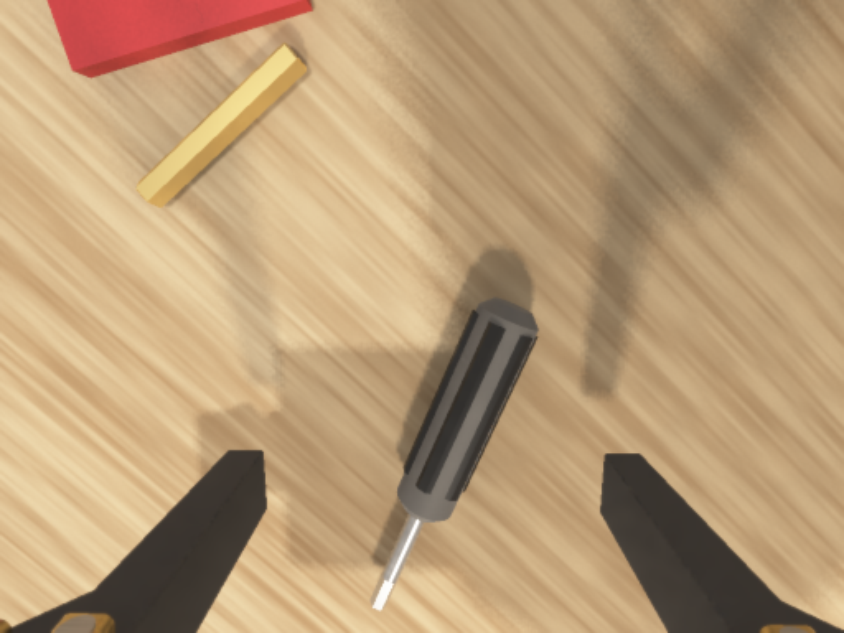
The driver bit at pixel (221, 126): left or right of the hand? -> Left
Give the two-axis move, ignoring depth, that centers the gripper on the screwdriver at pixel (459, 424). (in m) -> 0.007 m right and 0.012 m up
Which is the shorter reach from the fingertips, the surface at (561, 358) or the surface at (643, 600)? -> The surface at (561, 358)
